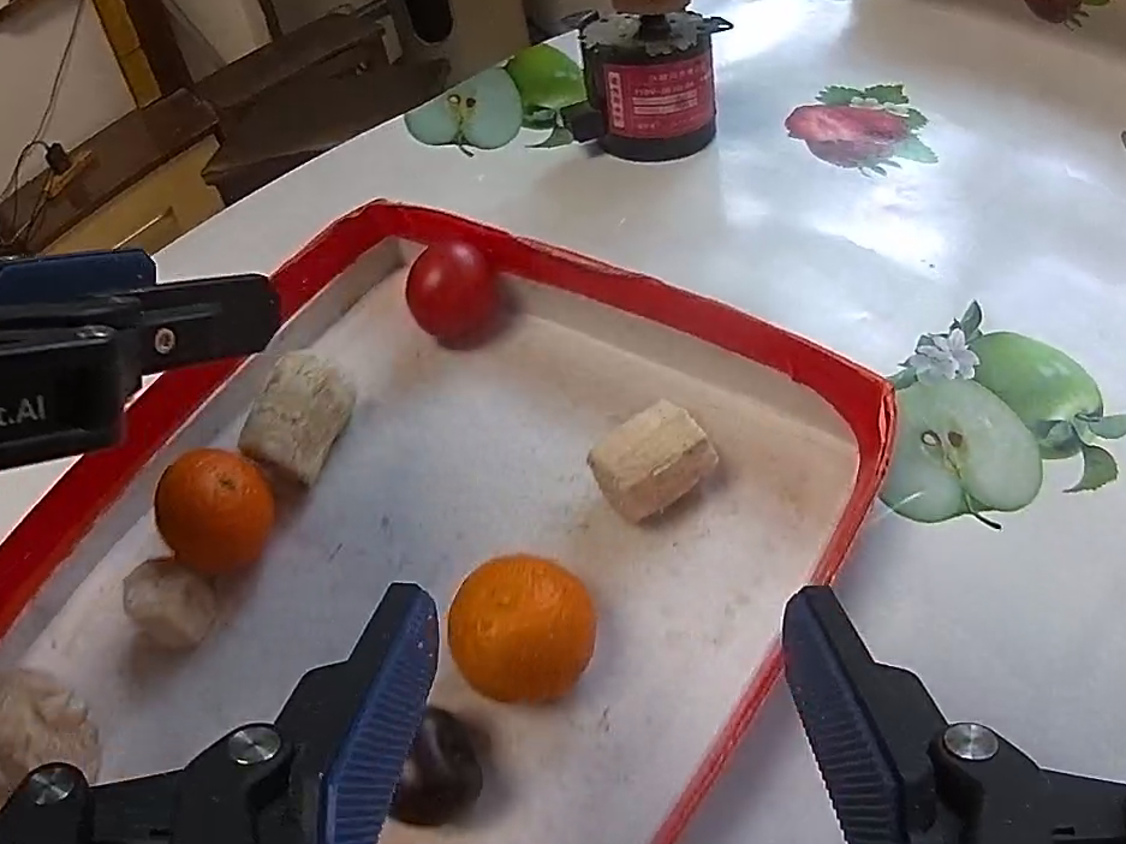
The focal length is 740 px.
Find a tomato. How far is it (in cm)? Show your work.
Pixel: (450, 283)
Endpoints: (439, 243), (463, 339)
Size in the image = sqrt((463 - 439)**2 + (339 - 243)**2) = 99 px
Real size ~ 3.3 cm
Distance from the camera = focal length * real size / size in the image = 740 * 3.3 / 99 = 24.7 cm
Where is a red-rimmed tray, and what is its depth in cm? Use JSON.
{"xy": [602, 777], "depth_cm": 15.5}
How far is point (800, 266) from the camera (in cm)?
25.8
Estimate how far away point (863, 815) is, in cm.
7.6
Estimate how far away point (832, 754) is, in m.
0.090
